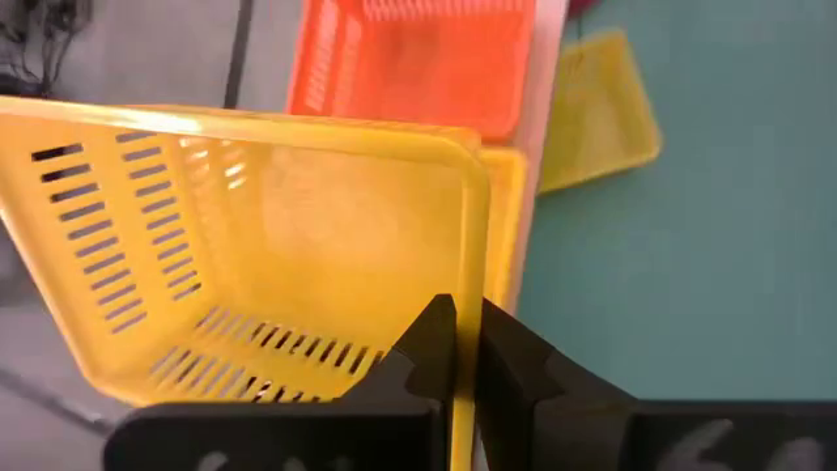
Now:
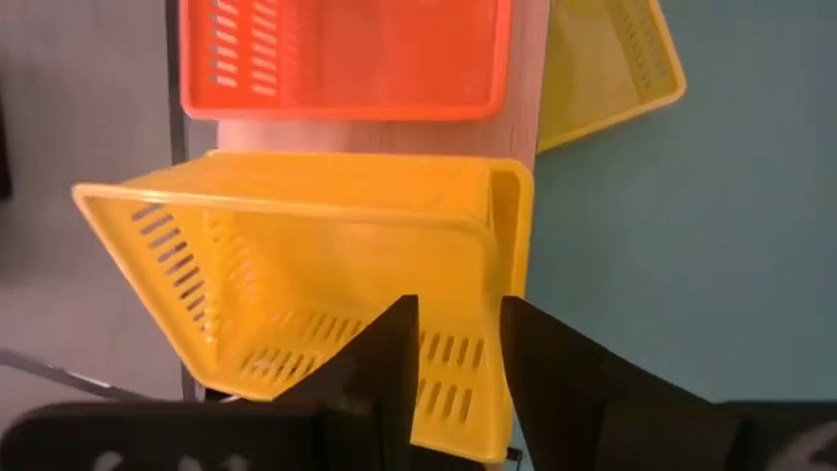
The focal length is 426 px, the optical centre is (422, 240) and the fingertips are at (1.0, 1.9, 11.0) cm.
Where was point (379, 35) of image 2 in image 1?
[428, 81]
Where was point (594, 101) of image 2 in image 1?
[590, 156]
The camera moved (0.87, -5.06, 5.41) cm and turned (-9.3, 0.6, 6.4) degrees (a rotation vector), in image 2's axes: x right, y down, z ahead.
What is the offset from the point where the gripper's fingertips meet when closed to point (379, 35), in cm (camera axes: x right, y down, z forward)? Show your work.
In image 1: (428, 81)
Lens distortion: small
Corrected for the turn = (428, 81) rotated by (9.3, -0.6, -6.4) degrees = (401, -3)
Parallax in y = -3 - 35 = -38 px
Pixels from centre = -3 - 240 = -243 px
Depth = (focal length · move down - pixels from centre · move ahead) / parallax = (426 · (-5.06) - (-243) · 5.41) / (-38) = (-2155.56 - (-1314.63)) / (-38) = -840.93 / (-38) = 22.1 cm
Right of the camera = (x - centre x) · depth / focal length = (379 - 422) · 22.1 / 426 = -2.2 cm
Down from the camera = (y - centre y) · depth / focal length = (35 - 240) · 22.1 / 426 = -10.6 cm
Offset = (right, down, depth) - fingertips = (-2.2, -10.6, 22.1) - (1.0, 1.9, 11.0) = (-3.2, -12.5, 11.1) cm
Between the fingers? no
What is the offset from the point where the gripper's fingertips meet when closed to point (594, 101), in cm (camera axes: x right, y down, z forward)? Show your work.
In image 1: (590, 156)
Lens distortion: small
Corrected for the turn = (590, 156) rotated by (9.3, -0.6, -6.4) degrees = (578, 62)
Parallax in y = 62 - 101 = -39 px
Pixels from centre = 62 - 240 = -178 px
Depth = (focal length · move down - pixels from centre · move ahead) / parallax = (426 · (-5.06) - (-178) · 5.41) / (-39) = (-2155.56 - (-962.98)) / (-39) = -1192.58 / (-39) = 30.6 cm
Right of the camera ≈ 12.5 cm
Down from the camera ≈ -10.0 cm
Offset = (right, down, depth) - fingertips = (12.5, -10.0, 30.6) - (1.0, 1.9, 11.0) = (11.5, -11.9, 19.6) cm
Between the fingers? no
